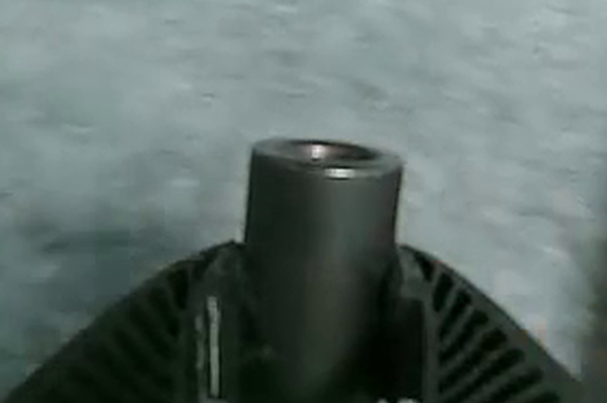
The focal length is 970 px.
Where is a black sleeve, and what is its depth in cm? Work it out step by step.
Pixel: (315, 291)
Opposite edges: (240, 292), (384, 308)
Apparent size = √((384 − 240)² + (308 − 292)²) = 145 px
Real size ≈ 1.8 cm
Distance = focal length × real size ÷ apparent size = 970 × 1.8 ÷ 145 = 12.0 cm
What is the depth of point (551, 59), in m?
0.310
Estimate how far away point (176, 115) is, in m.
0.268
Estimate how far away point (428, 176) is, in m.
0.267
